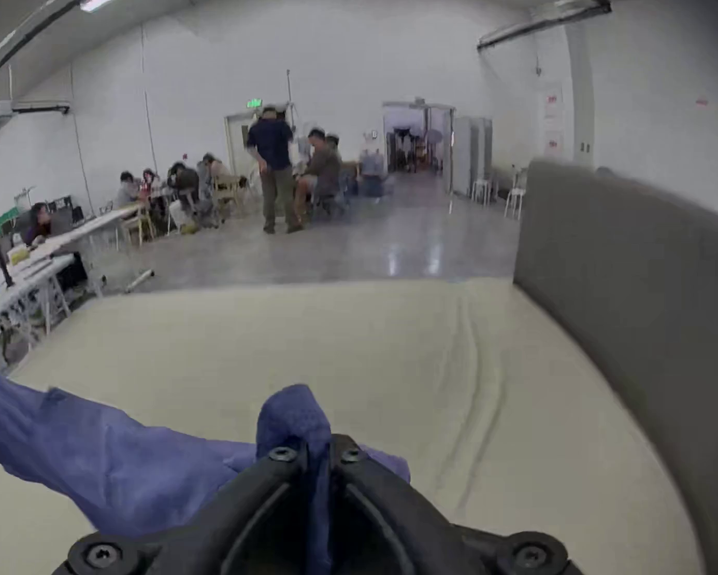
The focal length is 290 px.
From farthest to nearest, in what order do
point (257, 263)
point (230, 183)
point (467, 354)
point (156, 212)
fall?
point (230, 183)
point (156, 212)
point (257, 263)
point (467, 354)

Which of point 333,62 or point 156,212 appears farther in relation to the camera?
point 333,62

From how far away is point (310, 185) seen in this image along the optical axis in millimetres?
3599

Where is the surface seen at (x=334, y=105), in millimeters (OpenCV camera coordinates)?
(-404, -4017, 5736)

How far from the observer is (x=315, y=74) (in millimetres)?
5353

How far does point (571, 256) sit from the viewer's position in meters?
0.756

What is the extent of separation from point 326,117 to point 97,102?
19.710ft

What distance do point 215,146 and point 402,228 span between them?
4.875 meters

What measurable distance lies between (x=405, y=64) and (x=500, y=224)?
4.298 metres

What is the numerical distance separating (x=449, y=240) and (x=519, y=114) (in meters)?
5.511

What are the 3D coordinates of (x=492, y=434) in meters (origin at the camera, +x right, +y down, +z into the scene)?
(0.271, 0.278, 0.499)

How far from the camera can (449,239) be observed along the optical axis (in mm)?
3533

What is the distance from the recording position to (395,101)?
19.132ft

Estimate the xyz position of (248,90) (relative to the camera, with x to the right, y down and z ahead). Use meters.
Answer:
(-2.252, -4.418, 5.284)

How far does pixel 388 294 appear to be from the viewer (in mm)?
1035

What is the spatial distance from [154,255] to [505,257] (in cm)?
430.3

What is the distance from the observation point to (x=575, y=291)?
0.743 meters

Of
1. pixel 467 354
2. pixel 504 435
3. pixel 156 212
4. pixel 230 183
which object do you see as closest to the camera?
pixel 504 435

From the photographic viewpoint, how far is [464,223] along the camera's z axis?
13.829 feet

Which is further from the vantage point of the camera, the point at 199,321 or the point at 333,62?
the point at 333,62

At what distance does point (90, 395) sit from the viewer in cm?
52.4

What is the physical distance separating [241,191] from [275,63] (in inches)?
121.72

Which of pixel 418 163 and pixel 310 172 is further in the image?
pixel 418 163
